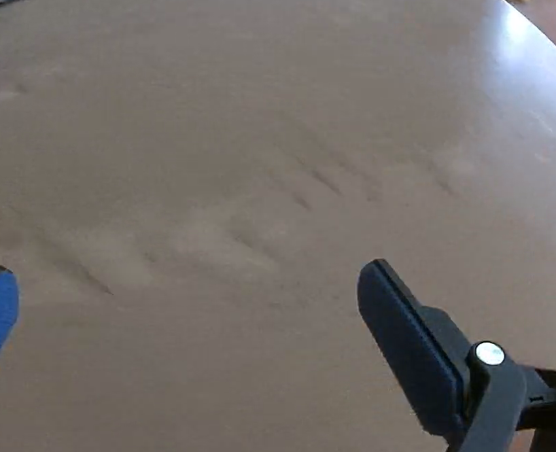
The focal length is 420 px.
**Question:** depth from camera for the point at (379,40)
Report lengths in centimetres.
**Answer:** Close to 30.5 centimetres.

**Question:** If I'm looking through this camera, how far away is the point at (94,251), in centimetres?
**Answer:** That's 21.1 centimetres.

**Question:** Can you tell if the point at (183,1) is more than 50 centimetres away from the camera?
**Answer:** nope

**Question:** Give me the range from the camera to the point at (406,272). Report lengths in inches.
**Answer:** I'd estimate 8.0 inches.

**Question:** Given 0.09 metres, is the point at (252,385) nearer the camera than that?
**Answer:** nope

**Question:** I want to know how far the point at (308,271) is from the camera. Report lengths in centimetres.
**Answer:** 20.6 centimetres or so.

